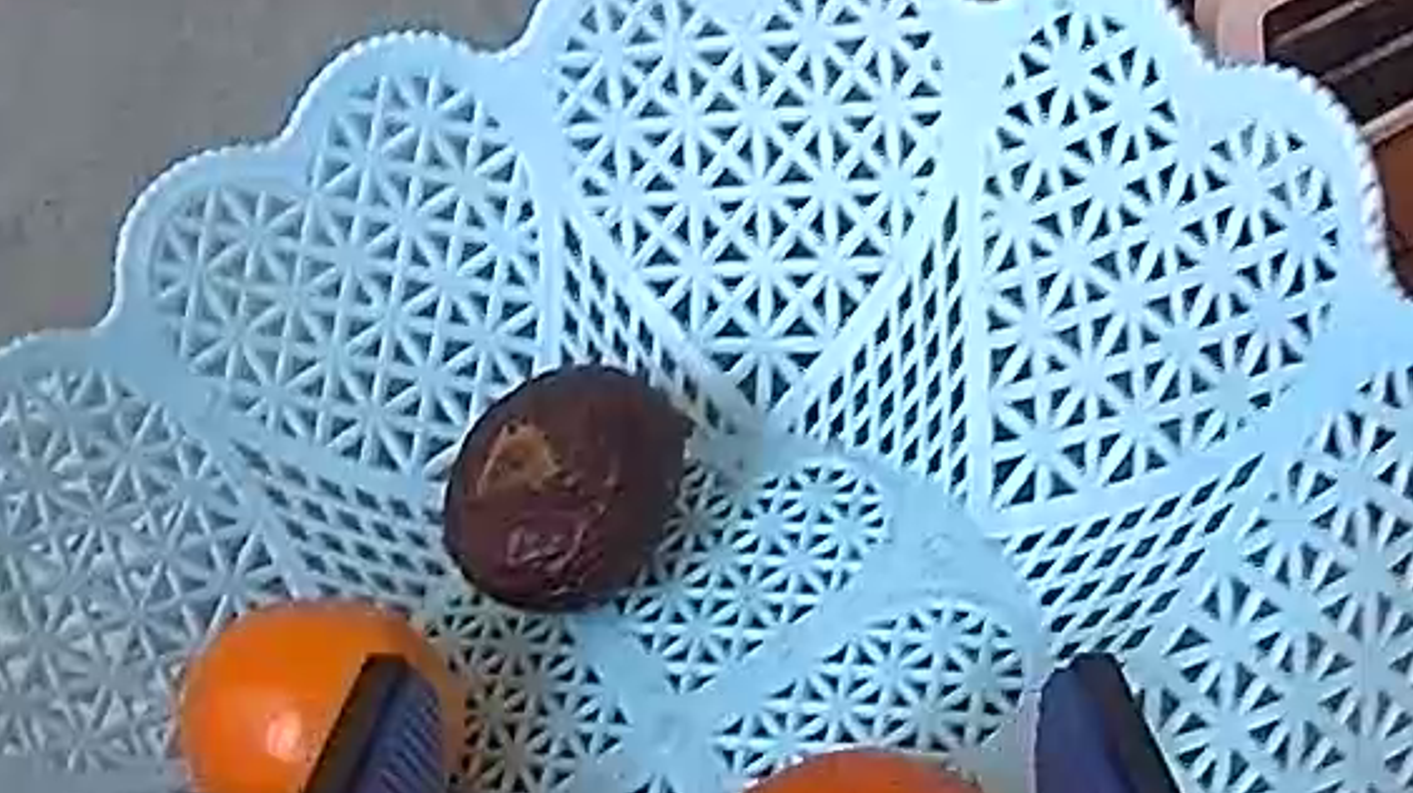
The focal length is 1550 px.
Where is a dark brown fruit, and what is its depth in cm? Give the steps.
Pixel: (568, 470)
Endpoints: (523, 606), (603, 367)
Apparent size = sqrt((603 - 523)^2 + (606 - 367)^2) = 252 px
True size ≈ 3.6 cm
Distance from the camera = focal length * true size / apparent size = 1550 * 3.6 / 252 = 22.1 cm
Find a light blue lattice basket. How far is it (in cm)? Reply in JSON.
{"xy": [1027, 312], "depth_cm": 21.8}
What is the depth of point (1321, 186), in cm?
17.3
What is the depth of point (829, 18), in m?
0.231
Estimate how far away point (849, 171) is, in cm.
23.6
